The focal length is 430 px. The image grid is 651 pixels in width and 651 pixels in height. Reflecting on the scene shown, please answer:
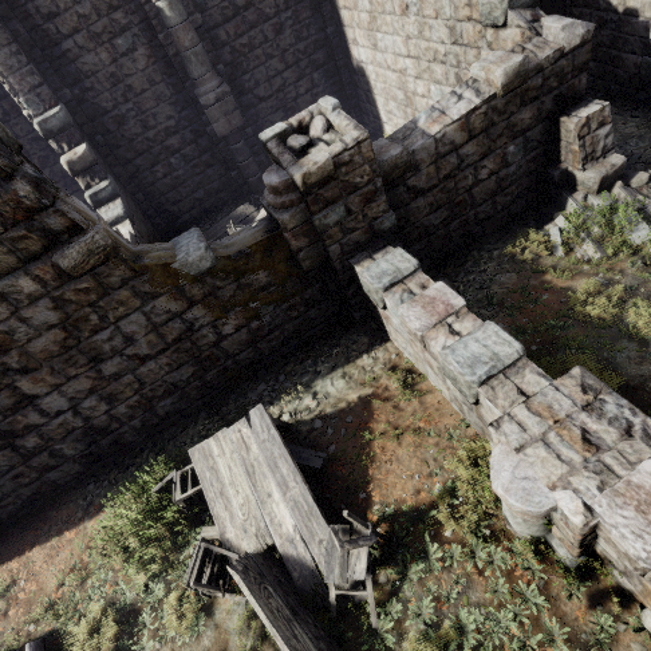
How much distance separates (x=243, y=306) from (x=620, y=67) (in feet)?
38.8

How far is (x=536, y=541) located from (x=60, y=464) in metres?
8.00

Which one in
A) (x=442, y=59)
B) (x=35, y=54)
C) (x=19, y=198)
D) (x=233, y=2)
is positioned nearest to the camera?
(x=19, y=198)

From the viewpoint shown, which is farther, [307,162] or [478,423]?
[307,162]

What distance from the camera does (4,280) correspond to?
598 centimetres

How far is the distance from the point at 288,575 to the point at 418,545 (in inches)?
70.4

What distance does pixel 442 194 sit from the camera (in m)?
8.13

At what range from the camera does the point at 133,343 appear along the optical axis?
7298 mm

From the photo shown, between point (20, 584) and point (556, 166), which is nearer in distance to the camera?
point (20, 584)

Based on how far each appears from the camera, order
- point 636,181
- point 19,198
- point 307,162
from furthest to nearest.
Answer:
point 636,181 > point 307,162 > point 19,198

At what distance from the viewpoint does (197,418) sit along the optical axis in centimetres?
858

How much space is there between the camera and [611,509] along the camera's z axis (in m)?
3.73

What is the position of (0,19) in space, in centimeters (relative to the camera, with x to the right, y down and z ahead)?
(-780, -736, 1072)

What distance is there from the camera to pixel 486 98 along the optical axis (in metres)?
7.32

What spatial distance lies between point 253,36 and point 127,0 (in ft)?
11.6

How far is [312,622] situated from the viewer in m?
5.11

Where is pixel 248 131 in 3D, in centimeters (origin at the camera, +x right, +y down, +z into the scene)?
(-259, -658, 1479)

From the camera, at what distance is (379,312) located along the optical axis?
25.1 ft

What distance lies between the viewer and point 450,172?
790 cm

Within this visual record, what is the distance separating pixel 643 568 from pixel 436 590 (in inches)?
88.7

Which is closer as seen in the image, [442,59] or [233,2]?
[442,59]

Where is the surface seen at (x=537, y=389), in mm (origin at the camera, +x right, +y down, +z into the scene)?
(2423, 729, 4775)

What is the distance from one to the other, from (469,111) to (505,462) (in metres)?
5.95
